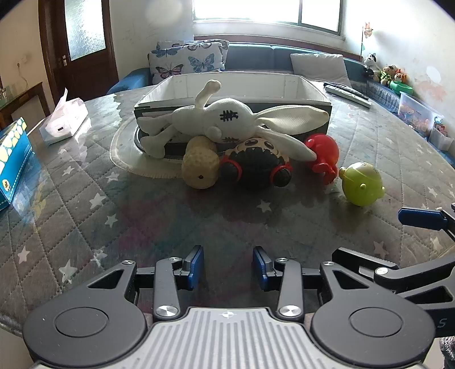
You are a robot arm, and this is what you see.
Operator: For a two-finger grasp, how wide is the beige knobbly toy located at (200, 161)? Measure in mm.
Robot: 37 mm
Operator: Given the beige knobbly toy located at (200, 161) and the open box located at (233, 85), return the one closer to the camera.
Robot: the beige knobbly toy
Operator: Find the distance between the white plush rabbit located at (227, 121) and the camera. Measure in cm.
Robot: 20.4 cm
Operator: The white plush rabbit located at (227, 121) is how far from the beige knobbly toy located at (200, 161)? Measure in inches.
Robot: 2.0 in
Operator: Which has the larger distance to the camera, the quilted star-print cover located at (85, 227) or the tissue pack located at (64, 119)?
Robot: the tissue pack
